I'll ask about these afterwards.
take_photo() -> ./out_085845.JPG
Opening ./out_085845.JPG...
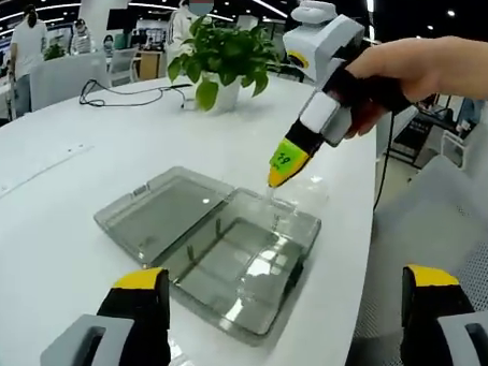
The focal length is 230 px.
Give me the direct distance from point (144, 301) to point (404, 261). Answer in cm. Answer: around 28.1 centimetres
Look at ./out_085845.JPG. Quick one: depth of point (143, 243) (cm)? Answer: around 22.3 centimetres
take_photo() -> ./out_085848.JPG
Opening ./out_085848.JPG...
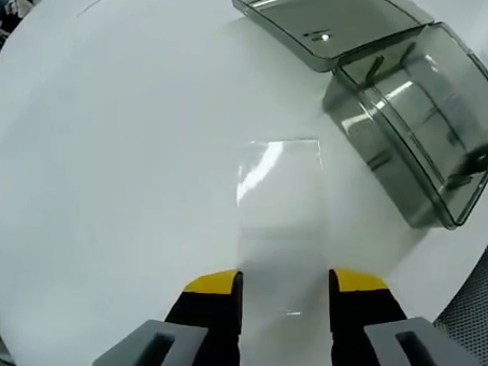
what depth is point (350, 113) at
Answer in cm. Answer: around 11.7 centimetres
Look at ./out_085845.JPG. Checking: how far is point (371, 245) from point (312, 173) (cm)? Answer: around 19.2 centimetres
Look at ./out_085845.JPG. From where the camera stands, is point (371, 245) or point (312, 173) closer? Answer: point (371, 245)
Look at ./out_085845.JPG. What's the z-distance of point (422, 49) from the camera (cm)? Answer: around 12.5 centimetres
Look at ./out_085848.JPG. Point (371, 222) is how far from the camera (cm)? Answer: around 12.6 centimetres
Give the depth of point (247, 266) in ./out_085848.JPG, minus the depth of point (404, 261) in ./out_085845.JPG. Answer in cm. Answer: -8.9 centimetres
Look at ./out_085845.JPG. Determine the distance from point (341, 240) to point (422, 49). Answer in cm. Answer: around 26.0 centimetres
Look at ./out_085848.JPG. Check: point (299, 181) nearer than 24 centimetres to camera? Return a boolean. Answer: true
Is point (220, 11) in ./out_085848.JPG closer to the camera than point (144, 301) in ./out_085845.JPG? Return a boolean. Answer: false
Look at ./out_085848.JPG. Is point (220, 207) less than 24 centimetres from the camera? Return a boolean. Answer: true
